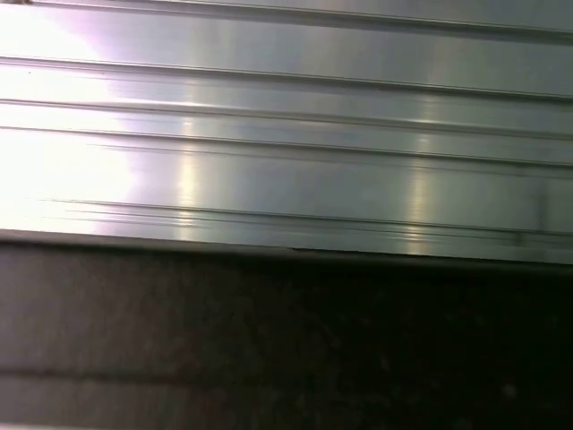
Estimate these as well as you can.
Question: Let me know the depth of the spot at pixel (78, 56). Answer in centimeters.
Answer: 20.1 cm.

Question: Is the spot at pixel (316, 16) less than 9.7 cm out from the lens? Write 1 for yes and 0 for no.
Answer: 0

Question: Judging from the image, how far is the spot at pixel (208, 37) from the spot at pixel (291, 21), in centimeters?
Answer: 4.9 cm.

Question: Tell me the distance from the camera to the spot at pixel (291, 21). Answer in centimeters.
Answer: 20.3 cm.

Question: Along the viewing direction, how far away is the spot at pixel (208, 37), in centimeters?
Answer: 20.2 cm.

